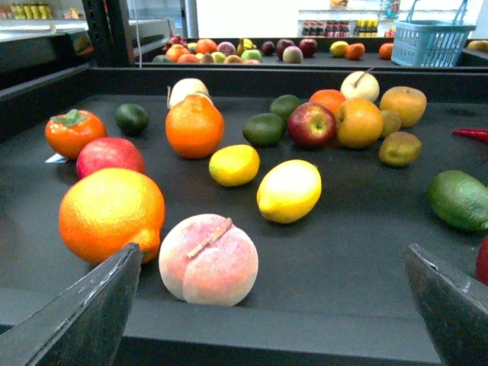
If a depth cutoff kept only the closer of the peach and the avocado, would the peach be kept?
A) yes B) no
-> A)
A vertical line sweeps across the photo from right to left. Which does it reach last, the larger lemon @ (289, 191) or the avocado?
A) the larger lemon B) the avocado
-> A)
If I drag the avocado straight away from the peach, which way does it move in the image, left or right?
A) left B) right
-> B)
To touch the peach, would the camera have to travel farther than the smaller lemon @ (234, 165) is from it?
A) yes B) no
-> B)
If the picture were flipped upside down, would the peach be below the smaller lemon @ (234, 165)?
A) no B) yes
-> A)
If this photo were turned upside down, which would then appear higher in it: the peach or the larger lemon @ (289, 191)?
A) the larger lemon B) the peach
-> B)
